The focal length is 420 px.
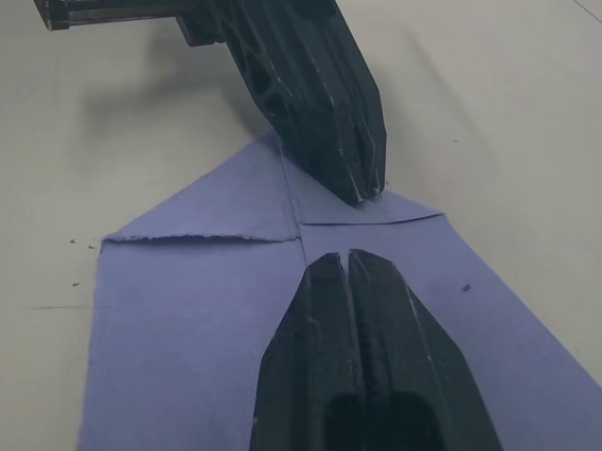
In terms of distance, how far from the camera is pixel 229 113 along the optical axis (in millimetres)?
149

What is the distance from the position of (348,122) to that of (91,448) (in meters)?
0.093

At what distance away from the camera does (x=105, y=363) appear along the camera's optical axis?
8.5 cm

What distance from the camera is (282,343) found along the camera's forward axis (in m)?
0.065

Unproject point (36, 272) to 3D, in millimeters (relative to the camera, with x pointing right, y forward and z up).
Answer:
(-64, 102, -11)

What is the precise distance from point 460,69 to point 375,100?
0.355 feet

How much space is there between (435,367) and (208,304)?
0.055 meters

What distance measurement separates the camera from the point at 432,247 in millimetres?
119

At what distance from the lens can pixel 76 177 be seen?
0.399 feet

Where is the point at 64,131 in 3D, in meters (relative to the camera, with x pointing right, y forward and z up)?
(-0.075, 0.132, 0.030)

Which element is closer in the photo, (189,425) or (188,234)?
(189,425)

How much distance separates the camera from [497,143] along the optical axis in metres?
0.163

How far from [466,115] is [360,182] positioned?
8.1cm

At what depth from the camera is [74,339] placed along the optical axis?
0.094m

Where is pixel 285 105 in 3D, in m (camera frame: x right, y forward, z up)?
(-0.004, 0.114, 0.033)

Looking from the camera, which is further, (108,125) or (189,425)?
(108,125)

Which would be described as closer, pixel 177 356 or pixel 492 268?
pixel 177 356

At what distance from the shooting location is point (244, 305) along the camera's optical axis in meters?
0.098

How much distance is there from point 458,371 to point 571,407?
0.056 meters

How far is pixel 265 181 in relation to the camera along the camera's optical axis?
126mm
